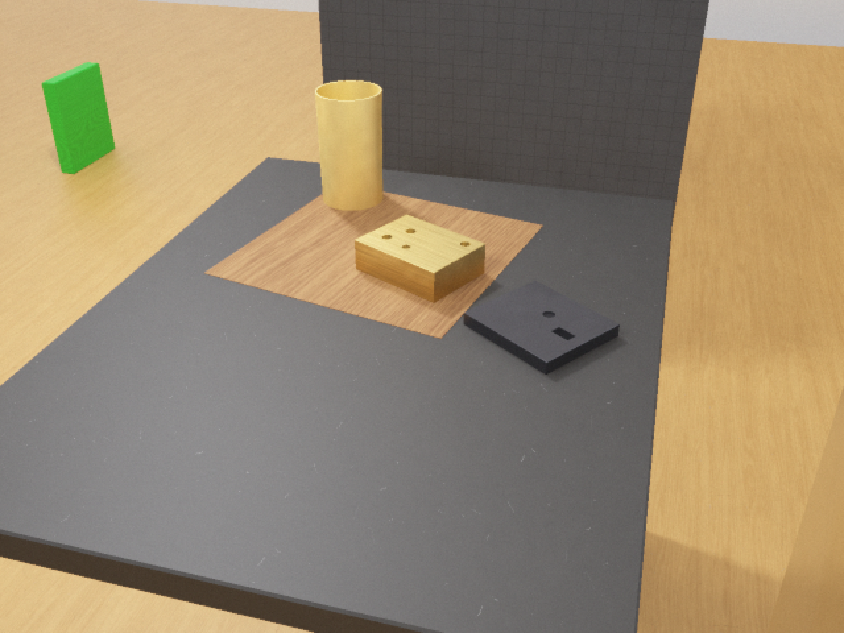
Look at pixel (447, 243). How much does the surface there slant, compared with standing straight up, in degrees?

90

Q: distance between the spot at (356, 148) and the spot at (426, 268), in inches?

9.1

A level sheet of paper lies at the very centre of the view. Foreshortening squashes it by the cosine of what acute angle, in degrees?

58

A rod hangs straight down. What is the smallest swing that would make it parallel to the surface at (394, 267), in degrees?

0

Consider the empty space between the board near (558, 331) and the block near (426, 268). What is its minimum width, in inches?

1.9

